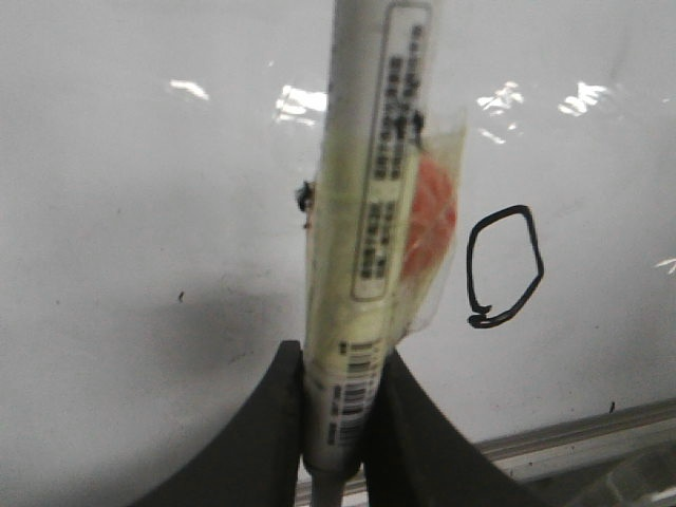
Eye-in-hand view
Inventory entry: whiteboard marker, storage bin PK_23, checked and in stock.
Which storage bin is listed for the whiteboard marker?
Bin PK_23
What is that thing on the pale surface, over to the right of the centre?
It is a thin black outline forming a rough, angular loop.
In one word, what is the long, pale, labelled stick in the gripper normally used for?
Writing
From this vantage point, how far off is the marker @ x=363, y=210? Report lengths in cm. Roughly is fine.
8 cm
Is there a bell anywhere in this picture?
No, there isn't.
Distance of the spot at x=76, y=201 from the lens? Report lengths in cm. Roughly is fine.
13 cm
